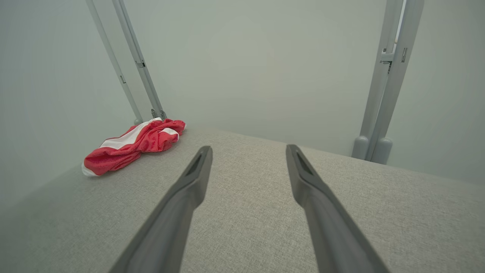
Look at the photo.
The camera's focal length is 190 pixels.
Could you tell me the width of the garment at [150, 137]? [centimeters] The garment at [150, 137]: about 6.2 cm.
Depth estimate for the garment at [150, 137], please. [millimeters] Maybe 387 mm.
